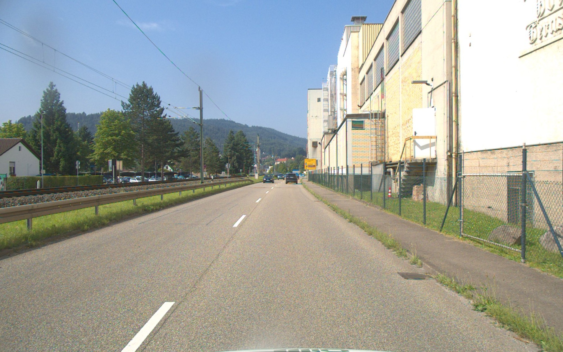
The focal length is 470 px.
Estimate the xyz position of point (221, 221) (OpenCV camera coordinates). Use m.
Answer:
(-2.10, 1.50, 15.49)

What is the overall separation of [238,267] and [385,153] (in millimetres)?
25624

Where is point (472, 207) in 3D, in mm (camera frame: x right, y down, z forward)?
(6665, 1185, 16947)

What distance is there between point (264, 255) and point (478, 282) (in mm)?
4017

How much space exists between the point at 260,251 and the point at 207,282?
9.41ft

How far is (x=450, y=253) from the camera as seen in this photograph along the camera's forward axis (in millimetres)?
9034

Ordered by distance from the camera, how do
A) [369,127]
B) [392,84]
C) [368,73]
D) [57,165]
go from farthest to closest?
[57,165]
[368,73]
[369,127]
[392,84]

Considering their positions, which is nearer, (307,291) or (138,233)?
(307,291)

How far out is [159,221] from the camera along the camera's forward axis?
1544 centimetres

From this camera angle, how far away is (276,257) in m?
8.90

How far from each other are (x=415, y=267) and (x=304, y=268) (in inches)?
76.9

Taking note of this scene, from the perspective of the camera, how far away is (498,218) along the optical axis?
49.1 feet

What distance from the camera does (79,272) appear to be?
748 centimetres

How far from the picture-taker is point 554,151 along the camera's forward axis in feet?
40.2

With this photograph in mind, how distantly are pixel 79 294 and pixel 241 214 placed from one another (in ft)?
40.1

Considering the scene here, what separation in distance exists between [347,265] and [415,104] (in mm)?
16662

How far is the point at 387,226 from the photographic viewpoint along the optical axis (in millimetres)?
13700

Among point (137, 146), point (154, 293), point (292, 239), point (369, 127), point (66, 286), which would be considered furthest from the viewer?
point (137, 146)

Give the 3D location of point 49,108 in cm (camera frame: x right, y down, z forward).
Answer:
(-3291, -861, 6601)

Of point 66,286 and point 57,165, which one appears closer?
point 66,286

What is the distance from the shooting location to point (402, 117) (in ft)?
87.0

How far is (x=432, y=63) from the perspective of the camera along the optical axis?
20.2 m

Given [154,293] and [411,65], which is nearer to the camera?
[154,293]
